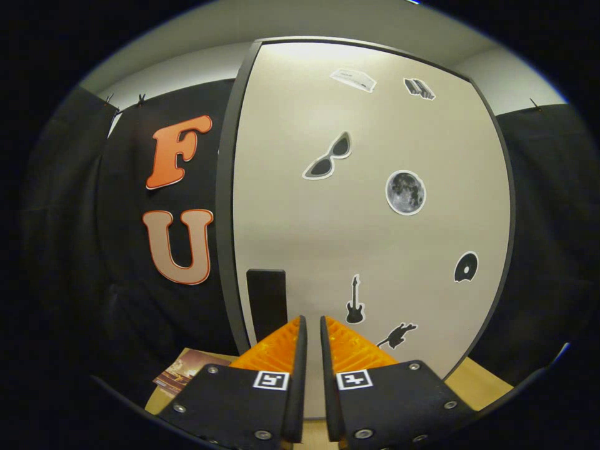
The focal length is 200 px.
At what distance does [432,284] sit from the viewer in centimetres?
17.1

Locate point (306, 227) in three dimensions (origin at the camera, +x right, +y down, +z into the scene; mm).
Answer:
(5, 3, 168)

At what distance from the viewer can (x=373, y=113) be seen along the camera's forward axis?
6.35 inches

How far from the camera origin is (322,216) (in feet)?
0.548

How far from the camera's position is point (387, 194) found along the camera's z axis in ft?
0.543

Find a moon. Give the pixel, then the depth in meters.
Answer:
(405, 192), 0.165 meters

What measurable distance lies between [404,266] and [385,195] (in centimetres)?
7.8

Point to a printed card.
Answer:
[187, 369]

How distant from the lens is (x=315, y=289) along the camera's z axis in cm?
17.1

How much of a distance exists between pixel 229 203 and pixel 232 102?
0.391 feet

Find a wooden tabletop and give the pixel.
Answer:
(474,381)

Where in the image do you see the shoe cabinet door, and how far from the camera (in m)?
(371, 237), 0.168 m

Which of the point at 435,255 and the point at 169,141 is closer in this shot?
the point at 435,255

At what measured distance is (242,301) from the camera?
17.2cm

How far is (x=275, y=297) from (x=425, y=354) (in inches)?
8.83

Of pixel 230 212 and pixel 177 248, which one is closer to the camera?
pixel 230 212

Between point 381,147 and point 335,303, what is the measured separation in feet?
0.552

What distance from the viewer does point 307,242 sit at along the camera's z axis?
0.552ft

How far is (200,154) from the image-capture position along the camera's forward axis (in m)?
0.645

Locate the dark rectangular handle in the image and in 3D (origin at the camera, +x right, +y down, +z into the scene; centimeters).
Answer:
(266, 301), at (-3.1, 7.8, 17.1)

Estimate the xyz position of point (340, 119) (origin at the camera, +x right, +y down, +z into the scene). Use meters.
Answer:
(0.035, -0.111, 0.162)

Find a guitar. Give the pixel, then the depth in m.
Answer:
[353, 309], 0.173 m
